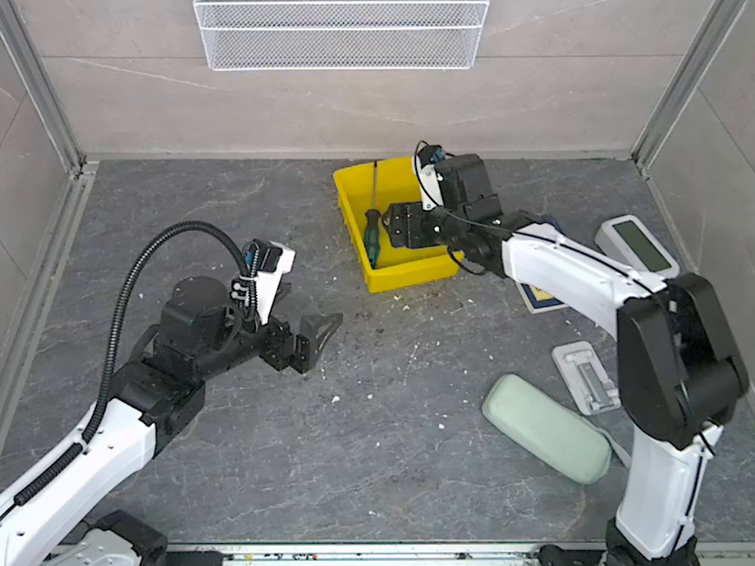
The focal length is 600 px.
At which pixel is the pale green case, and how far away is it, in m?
(582, 450), 0.831 m
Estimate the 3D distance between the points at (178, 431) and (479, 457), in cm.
46.8
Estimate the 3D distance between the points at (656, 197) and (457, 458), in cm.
73.0
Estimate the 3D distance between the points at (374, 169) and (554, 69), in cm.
38.2
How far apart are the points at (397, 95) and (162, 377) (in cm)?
74.9
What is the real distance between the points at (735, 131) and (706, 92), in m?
0.115
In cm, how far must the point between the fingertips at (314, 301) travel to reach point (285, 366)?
10.6
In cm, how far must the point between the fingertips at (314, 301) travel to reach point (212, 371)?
17.8
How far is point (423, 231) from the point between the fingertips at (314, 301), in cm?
19.8
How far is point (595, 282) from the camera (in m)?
0.576
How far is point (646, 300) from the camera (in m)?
0.525
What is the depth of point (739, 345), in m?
1.011
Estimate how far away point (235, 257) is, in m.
0.646
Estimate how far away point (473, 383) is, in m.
0.927
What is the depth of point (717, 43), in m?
1.041
